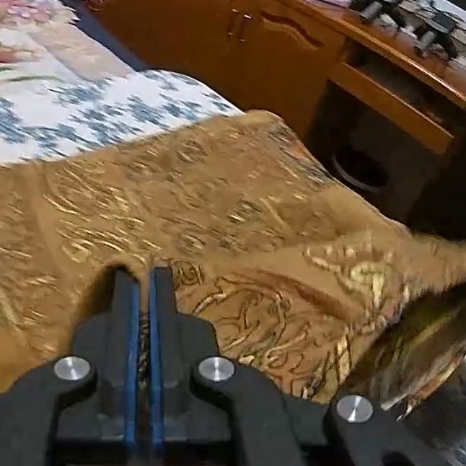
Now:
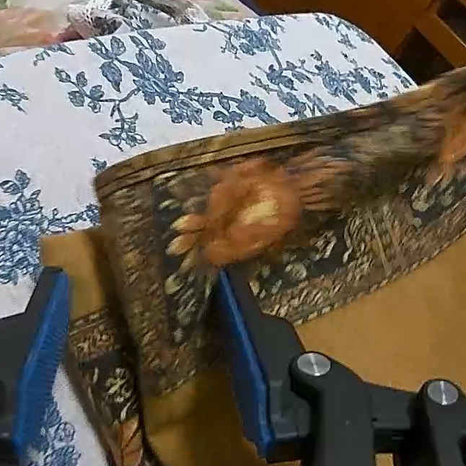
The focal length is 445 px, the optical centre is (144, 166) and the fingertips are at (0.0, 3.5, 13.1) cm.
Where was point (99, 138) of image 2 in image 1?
out of view
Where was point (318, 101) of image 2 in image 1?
[123, 126]
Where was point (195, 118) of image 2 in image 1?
[22, 141]
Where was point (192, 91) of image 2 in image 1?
[25, 127]
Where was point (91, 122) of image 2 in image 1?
out of view
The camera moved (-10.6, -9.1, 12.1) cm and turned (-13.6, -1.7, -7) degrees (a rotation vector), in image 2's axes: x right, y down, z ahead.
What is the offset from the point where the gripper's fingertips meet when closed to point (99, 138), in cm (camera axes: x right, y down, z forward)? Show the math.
Same point in image 1: out of view, so can't triangulate
Depth ≈ 19.1 cm
Right of the camera = (x - centre x) · depth / focal length = (99 - 144) · 19.1 / 445 = -1.9 cm
Down from the camera = (y - centre y) · depth / focal length = (138 - 166) · 19.1 / 445 = -1.2 cm
From the fingertips = (right, down, depth) - fingertips = (-1.9, -1.2, 19.1) - (0.0, 3.5, 13.1) = (-1.9, -4.7, 6.0) cm
Is that point where the fingertips would close? no
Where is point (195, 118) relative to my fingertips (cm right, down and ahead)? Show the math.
Same point in image 1: (22, 141)
Lens distortion: small
With the camera's turn undone = (22, 141) rotated by (13.6, 1.7, 7) degrees = (41, 18)
Shift in x = 41 - 195 = -154 px
Pixels from centre = 41 - 144 = -103 px
Depth = (focal length · move right - pixels from centre · move ahead) / shift = (445 · (-10.6) - (-103) · 12.1) / (-154) = (-4717 - (-1246.3)) / (-154) = -3470.7 / (-154) = 22.5 cm
Right of the camera = (x - centre x) · depth / focal length = (195 - 144) · 22.5 / 445 = 2.6 cm
Down from the camera = (y - centre y) · depth / focal length = (118 - 166) · 22.5 / 445 = -2.4 cm
From the fingertips = (right, down, depth) - fingertips = (2.6, -2.4, 22.5) - (0.0, 3.5, 13.1) = (2.6, -5.9, 9.4) cm
Is that point where the fingertips would close? no
